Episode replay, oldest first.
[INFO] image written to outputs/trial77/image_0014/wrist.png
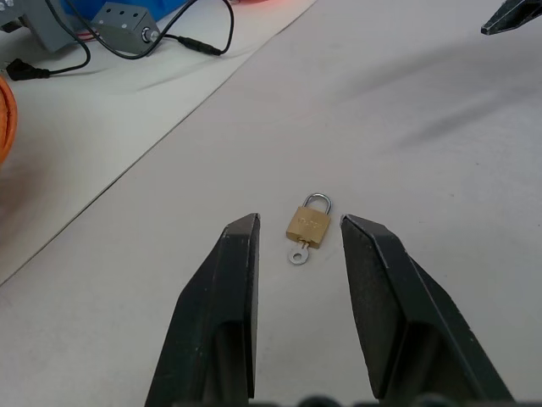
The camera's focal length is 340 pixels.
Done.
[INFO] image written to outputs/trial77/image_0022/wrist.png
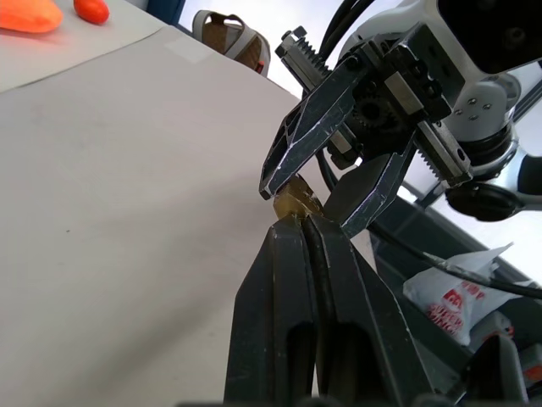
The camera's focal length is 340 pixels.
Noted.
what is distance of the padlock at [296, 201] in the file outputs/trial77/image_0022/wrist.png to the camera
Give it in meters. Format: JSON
{"estimate_m": 0.103}
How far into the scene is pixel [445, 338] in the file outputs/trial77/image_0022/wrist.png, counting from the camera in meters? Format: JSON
{"estimate_m": 0.935}
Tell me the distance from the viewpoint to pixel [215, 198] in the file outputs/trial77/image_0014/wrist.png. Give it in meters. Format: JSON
{"estimate_m": 0.248}
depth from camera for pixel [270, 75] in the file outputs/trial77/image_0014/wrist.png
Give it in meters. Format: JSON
{"estimate_m": 0.347}
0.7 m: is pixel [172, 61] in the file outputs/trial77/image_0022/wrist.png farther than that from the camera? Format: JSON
{"estimate": false}
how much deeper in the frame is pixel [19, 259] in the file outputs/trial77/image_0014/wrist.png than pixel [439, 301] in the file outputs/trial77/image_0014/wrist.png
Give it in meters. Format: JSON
{"estimate_m": 0.158}
